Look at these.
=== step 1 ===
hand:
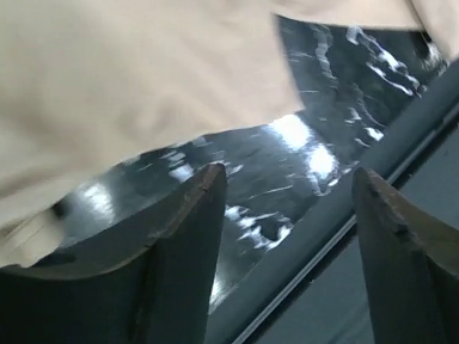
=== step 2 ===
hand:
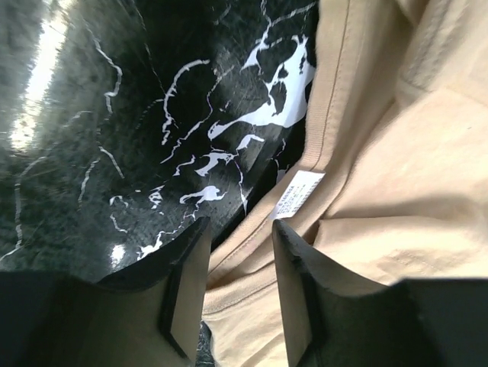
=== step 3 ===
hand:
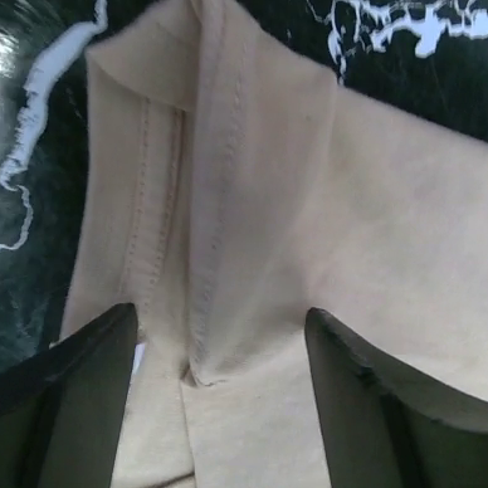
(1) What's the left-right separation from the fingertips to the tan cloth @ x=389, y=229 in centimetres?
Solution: 5.3 to the right
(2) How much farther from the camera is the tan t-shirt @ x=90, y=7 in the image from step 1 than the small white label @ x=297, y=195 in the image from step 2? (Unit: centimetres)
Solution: 10.0
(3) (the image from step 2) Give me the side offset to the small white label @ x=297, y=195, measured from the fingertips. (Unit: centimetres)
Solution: 2.9 to the right
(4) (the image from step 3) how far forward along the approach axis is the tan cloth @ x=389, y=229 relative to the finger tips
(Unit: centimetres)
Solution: 2.6
